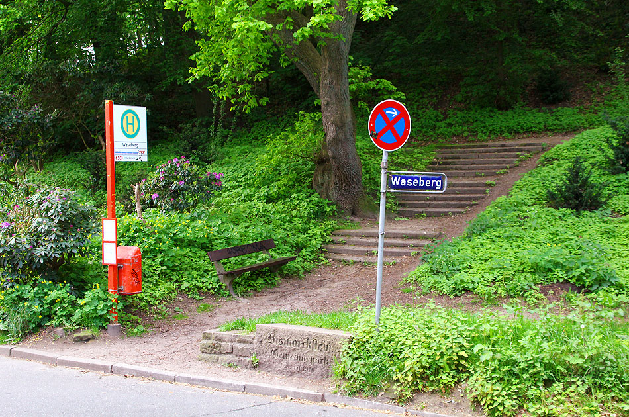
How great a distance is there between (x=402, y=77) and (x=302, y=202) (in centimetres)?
1366

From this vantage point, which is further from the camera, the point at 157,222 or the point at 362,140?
the point at 362,140

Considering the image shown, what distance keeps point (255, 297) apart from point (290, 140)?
7.10 metres

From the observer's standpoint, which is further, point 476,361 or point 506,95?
point 506,95

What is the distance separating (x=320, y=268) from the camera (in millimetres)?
11492

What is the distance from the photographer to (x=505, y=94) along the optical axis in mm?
21094

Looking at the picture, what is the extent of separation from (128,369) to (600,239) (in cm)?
779

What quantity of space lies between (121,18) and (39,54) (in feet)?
11.7

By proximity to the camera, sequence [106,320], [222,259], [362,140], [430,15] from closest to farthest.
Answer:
[106,320], [222,259], [362,140], [430,15]

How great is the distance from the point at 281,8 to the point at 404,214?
6.26 meters

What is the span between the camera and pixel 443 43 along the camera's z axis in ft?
82.1

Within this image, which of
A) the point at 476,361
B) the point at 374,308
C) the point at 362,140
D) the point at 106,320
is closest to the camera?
the point at 476,361

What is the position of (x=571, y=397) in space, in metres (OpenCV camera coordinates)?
(2.15, 1.58, 4.37)

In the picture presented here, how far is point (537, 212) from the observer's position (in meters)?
10.8

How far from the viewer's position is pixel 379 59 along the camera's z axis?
24.4 metres

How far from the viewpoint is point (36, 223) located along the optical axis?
24.6ft

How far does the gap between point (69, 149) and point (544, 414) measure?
81.1 ft

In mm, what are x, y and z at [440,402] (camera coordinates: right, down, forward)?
(1165, 1788, 4824)

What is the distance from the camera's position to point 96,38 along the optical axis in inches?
837

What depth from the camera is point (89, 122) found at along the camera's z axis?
23.8 m

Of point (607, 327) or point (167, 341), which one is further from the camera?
point (167, 341)

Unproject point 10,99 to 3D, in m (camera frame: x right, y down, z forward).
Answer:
(-10.01, -3.59, 17.23)

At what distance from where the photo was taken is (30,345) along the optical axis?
7.27 meters
